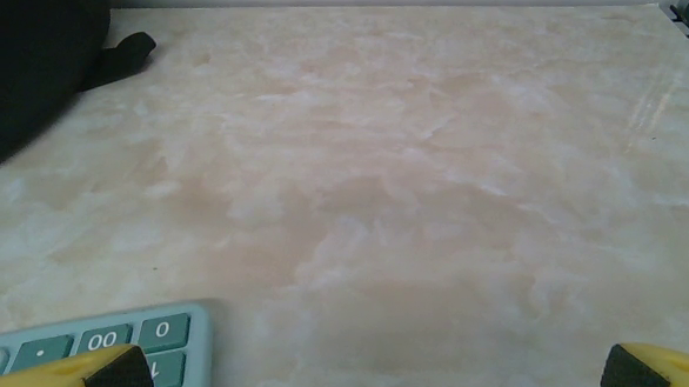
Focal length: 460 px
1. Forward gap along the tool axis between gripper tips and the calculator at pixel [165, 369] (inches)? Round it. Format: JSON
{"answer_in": 2}
